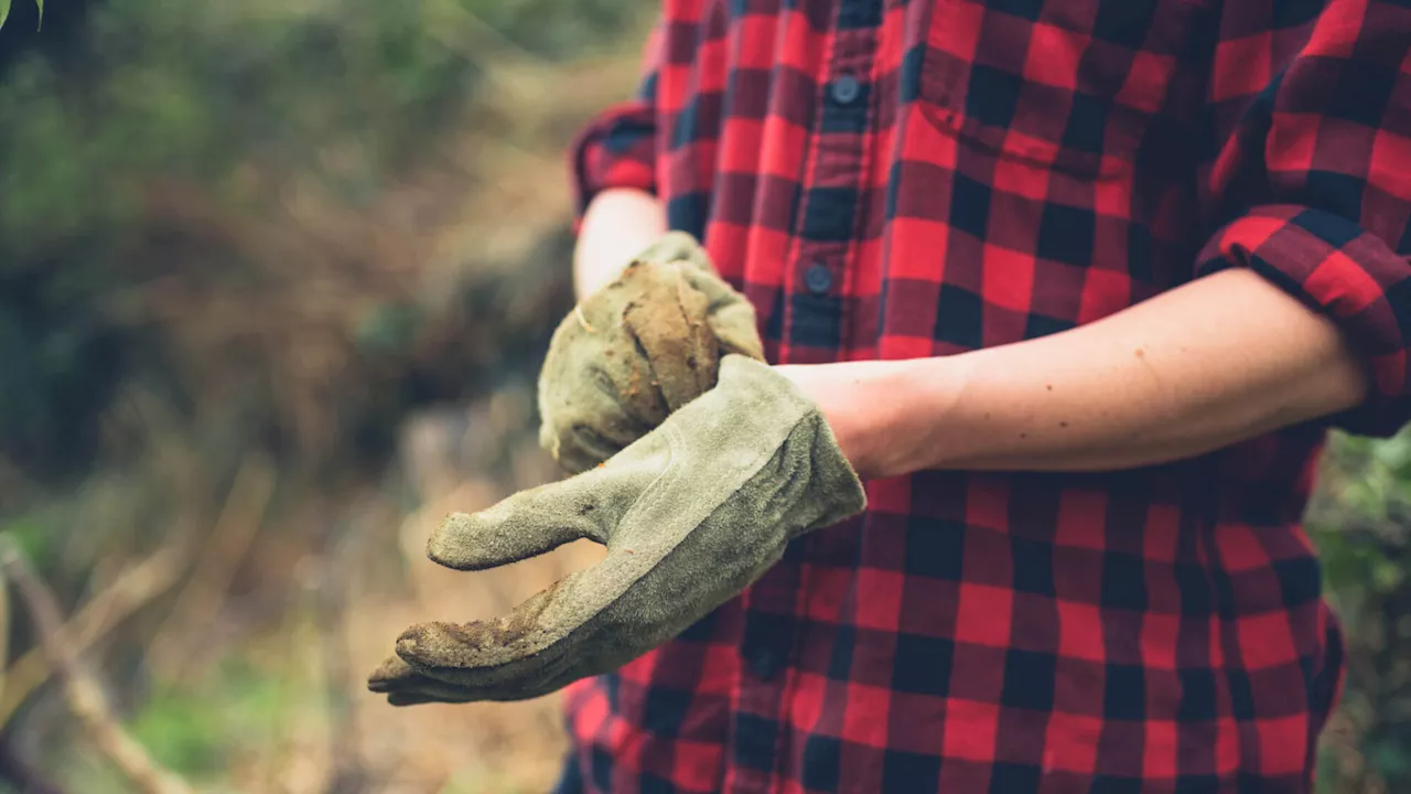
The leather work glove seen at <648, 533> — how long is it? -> 21.2 cm
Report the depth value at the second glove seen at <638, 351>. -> 56.5 cm
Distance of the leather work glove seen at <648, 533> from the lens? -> 49.1 cm
